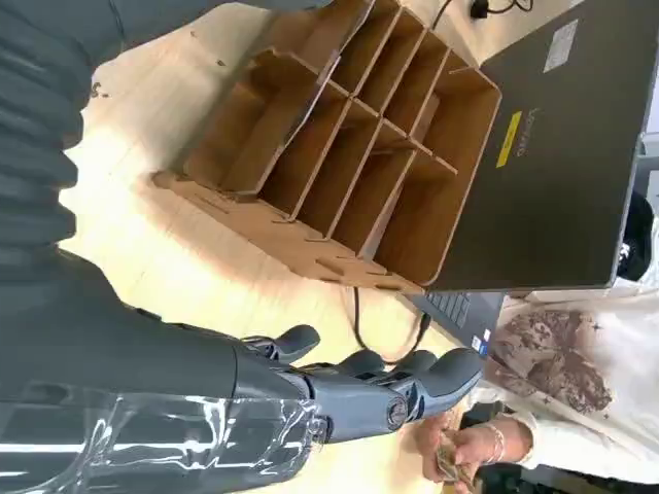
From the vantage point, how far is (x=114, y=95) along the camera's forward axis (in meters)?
0.300

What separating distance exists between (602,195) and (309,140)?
230 mm

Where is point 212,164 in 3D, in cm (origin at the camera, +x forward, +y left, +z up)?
(33.8, 8.5, 6.1)

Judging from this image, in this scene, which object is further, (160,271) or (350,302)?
(350,302)

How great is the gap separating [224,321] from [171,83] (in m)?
0.182

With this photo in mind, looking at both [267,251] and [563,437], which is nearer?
[267,251]

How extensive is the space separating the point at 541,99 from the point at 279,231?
0.327 m

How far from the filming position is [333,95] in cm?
32.7

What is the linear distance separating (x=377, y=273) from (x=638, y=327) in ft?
2.429

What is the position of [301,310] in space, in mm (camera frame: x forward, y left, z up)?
(419, 25, -59)

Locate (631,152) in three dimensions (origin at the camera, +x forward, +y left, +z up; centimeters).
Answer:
(32.1, -23.3, 7.3)

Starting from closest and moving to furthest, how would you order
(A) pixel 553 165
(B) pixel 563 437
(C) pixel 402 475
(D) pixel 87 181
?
(D) pixel 87 181 → (A) pixel 553 165 → (C) pixel 402 475 → (B) pixel 563 437

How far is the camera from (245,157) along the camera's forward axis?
1.071 ft

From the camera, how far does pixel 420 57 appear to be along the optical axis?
378 mm

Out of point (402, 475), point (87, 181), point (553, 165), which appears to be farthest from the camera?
point (402, 475)

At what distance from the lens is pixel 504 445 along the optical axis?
0.695 m

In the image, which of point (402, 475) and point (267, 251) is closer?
point (267, 251)

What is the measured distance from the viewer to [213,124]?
1.118 ft

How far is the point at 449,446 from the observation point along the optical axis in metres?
0.553

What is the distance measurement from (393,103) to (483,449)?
1.666 ft

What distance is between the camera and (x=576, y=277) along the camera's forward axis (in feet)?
1.026

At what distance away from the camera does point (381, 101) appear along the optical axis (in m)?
0.339

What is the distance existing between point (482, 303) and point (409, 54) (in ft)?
1.316
